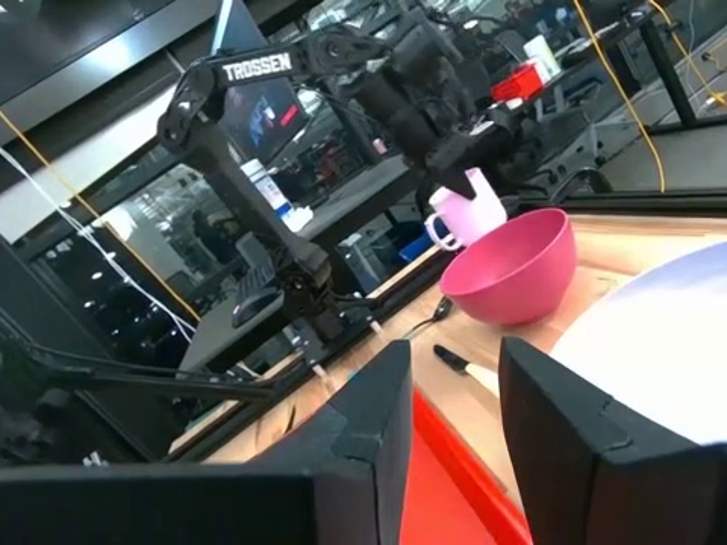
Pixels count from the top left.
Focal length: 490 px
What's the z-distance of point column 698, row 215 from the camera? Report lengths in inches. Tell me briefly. Point column 698, row 215 is at a depth of 18.3 in.
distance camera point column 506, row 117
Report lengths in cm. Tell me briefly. From the lens, point column 506, row 117 is about 247.1 cm away.
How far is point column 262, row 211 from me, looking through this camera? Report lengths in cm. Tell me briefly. The z-distance from the camera to point column 262, row 211 is 72.3 cm.
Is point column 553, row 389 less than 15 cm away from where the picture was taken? yes
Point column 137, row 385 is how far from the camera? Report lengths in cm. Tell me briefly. Point column 137, row 385 lies at roughly 72.9 cm from the camera.
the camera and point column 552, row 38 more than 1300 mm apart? yes
